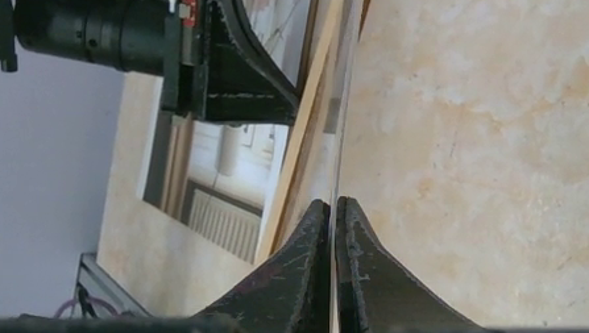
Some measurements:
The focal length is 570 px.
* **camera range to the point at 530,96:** 28.6 cm
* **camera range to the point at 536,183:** 27.9 cm
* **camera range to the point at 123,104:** 81.3 cm
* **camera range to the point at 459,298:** 31.3 cm
